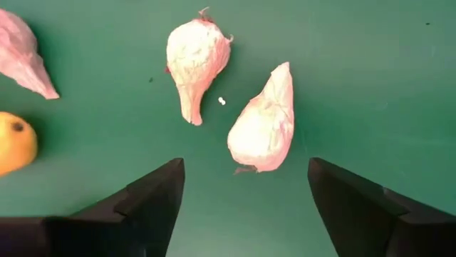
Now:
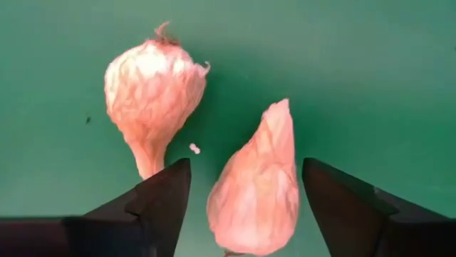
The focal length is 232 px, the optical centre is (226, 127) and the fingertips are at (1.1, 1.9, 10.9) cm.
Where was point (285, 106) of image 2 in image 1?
[286, 67]
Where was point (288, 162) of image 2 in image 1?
[286, 106]
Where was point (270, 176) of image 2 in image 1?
[271, 111]
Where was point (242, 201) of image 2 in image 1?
[249, 125]
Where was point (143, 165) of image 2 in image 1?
[185, 106]
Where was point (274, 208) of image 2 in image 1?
[271, 130]
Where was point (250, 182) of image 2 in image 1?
[256, 114]
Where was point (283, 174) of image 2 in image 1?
[282, 112]
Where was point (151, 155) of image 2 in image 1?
[192, 98]
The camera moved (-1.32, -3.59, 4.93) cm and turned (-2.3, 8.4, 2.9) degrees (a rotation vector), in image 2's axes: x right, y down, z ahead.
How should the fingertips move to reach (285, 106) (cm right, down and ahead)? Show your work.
Same point in image 1: (286, 67)
Lens distortion: small
With the camera's turn undone = (286, 67) rotated by (2.3, -8.4, -2.9) degrees = (248, 57)
Parallax in y = 57 - 106 = -49 px
Pixels from centre = 57 - 127 = -70 px
Depth = (focal length * move down - pixels from centre * move ahead) / parallax = (232 * (-3.59) - (-70) * 4.93) / (-49) = (-832.88 - (-345.1)) / (-49) = -487.78 / (-49) = 10.0 cm
Right of the camera = (x - centre x) * depth / focal length = (285 - 226) * 10.0 / 232 = 2.5 cm
Down from the camera = (y - centre y) * depth / focal length = (106 - 127) * 10.0 / 232 = -0.9 cm
From the fingertips = (right, down, depth) - fingertips = (2.5, -0.9, 10.0) - (1.1, 1.9, 10.9) = (1.4, -2.8, -0.9) cm
Would the fingertips close on that exact spot? no
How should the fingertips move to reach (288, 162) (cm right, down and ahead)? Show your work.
Same point in image 1: (286, 106)
Lens distortion: small
With the camera's turn undone = (286, 106) rotated by (2.3, -8.4, -2.9) degrees = (250, 95)
Parallax in y = 95 - 162 = -67 px
Pixels from centre = 95 - 127 = -32 px
Depth = (focal length * move down - pixels from centre * move ahead) / parallax = (232 * (-3.59) - (-32) * 4.93) / (-67) = (-832.88 - (-157.76)) / (-67) = -675.12 / (-67) = 10.1 cm
Right of the camera = (x - centre x) * depth / focal length = (288 - 226) * 10.1 / 232 = 2.7 cm
Down from the camera = (y - centre y) * depth / focal length = (162 - 127) * 10.1 / 232 = 1.5 cm
From the fingertips = (right, down, depth) - fingertips = (2.7, 1.5, 10.1) - (1.1, 1.9, 10.9) = (1.6, -0.4, -0.8) cm
Would the fingertips close on that exact spot? yes
